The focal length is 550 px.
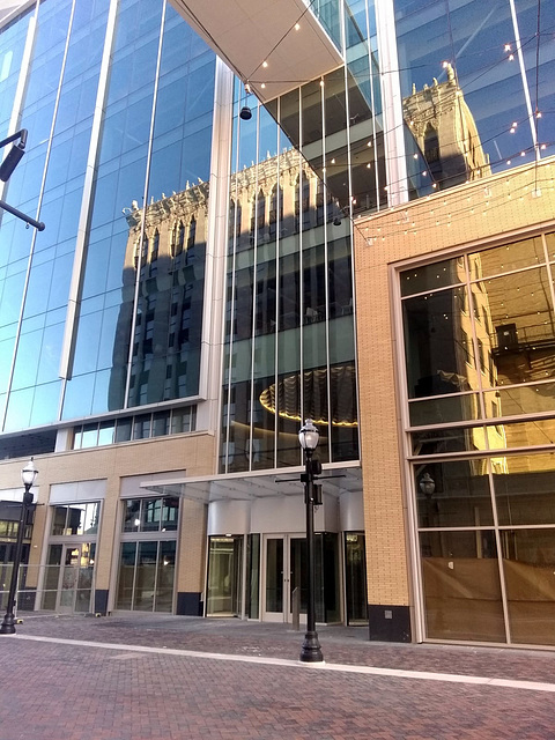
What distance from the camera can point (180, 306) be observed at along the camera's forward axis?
2373cm

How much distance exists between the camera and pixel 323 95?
22.8 m

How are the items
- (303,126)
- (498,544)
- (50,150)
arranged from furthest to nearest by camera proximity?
(50,150) > (303,126) > (498,544)

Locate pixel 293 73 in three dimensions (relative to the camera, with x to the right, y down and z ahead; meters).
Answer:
(0.65, -12.32, 22.83)

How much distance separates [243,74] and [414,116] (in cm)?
895

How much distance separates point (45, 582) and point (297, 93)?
2364 cm

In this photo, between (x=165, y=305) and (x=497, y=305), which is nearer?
(x=497, y=305)

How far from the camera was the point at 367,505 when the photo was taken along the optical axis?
13.5 meters

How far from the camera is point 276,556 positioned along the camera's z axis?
725 inches

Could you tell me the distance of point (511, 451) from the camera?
12.3m

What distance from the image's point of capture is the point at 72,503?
79.4 ft

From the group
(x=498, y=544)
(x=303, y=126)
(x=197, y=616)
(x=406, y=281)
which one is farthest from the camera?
(x=303, y=126)

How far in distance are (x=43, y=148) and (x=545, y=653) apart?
35717 mm

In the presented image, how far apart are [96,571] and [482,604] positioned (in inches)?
620

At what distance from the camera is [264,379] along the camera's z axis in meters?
20.7

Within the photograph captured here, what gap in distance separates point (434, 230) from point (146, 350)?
1399 centimetres

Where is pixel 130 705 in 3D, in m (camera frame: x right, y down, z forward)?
(-1.88, 4.28, 7.00)

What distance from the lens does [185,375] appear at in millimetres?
22359

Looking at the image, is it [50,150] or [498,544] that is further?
[50,150]

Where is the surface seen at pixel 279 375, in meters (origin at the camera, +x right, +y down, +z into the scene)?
(0.06, 0.19, 20.31)

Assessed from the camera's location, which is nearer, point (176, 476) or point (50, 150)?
point (176, 476)

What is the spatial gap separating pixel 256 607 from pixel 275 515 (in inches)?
122

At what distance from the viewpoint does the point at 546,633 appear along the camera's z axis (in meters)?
11.1
